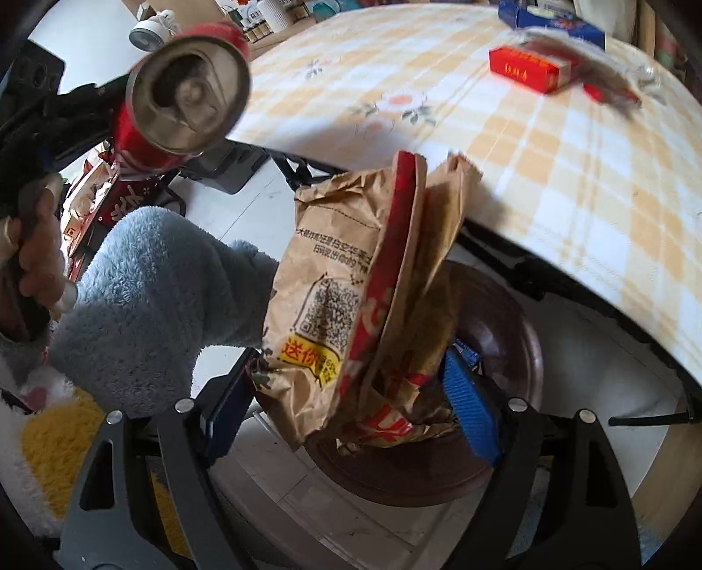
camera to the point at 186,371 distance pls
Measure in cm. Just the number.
23.5

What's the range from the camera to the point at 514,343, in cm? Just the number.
24.0

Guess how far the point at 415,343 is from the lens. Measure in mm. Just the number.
107

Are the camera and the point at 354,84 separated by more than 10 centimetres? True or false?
True

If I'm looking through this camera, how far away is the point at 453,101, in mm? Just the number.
153

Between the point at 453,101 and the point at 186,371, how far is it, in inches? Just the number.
13.5

